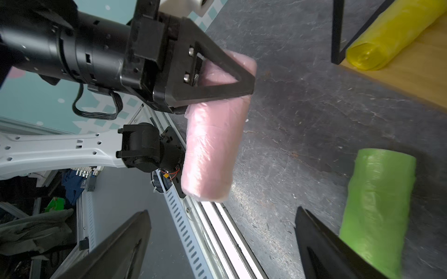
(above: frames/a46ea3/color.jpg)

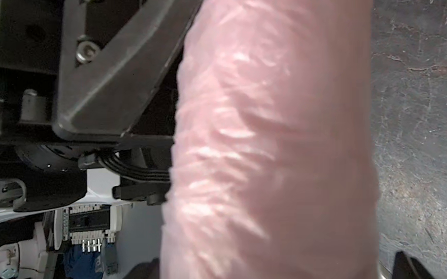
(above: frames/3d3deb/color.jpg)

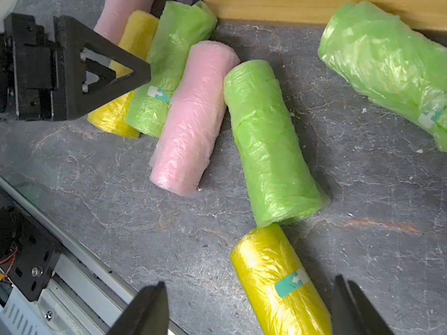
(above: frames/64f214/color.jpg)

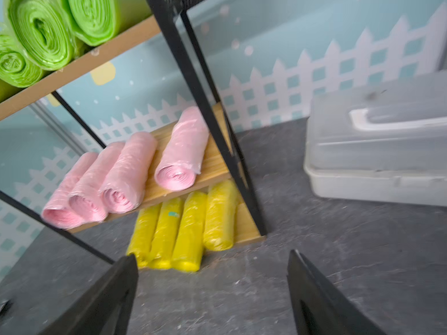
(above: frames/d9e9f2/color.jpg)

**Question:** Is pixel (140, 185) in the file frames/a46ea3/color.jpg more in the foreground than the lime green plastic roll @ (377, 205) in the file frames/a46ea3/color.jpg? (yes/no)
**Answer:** No.

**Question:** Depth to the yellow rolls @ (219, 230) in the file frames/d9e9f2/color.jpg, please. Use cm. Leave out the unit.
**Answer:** 35.1

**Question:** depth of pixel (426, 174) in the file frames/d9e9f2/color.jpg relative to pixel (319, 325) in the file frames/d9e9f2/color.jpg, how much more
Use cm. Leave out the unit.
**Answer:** 20.2

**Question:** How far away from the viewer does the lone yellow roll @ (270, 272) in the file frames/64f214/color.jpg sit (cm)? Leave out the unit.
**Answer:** 25.6

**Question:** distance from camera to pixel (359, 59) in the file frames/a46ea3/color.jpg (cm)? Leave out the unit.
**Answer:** 24.4

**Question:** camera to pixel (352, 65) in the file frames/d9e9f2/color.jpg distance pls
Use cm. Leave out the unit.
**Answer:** 48.1

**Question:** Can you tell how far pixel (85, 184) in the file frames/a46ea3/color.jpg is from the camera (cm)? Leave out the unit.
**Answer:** 62.5

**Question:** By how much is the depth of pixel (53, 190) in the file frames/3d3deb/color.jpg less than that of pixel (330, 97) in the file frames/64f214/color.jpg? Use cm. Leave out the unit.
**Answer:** 7.4

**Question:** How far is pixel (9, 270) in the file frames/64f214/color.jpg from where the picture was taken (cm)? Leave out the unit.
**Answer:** 45.7

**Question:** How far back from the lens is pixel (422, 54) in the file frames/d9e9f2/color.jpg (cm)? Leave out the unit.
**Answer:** 44.3

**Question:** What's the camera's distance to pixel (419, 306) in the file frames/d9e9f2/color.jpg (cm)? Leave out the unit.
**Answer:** 25.2

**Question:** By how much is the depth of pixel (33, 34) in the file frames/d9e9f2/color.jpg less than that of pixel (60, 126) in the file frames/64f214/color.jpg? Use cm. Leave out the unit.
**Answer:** 32.7

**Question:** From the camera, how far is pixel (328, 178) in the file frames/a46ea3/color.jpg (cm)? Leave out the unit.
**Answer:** 24.8

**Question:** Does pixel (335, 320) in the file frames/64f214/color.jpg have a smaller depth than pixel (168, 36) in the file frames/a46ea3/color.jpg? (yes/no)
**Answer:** Yes.

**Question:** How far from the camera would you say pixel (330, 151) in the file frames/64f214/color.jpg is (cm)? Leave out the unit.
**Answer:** 28.8

